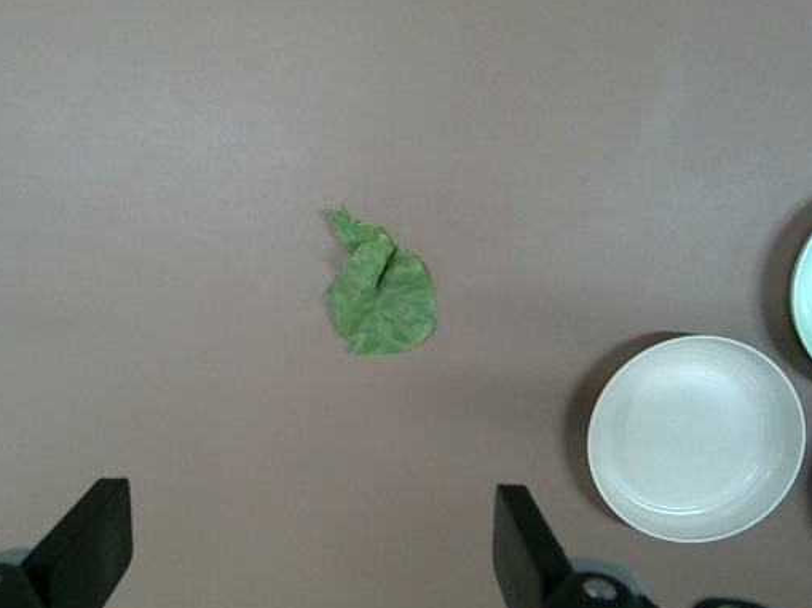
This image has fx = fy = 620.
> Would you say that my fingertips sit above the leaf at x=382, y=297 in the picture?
No.
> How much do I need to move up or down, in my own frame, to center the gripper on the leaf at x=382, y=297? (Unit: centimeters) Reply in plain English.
Go 1.0 cm up.
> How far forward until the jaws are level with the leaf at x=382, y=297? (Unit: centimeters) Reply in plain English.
Something like 42.1 cm.
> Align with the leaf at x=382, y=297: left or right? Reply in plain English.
Right, I think.
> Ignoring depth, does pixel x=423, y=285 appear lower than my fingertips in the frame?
No.
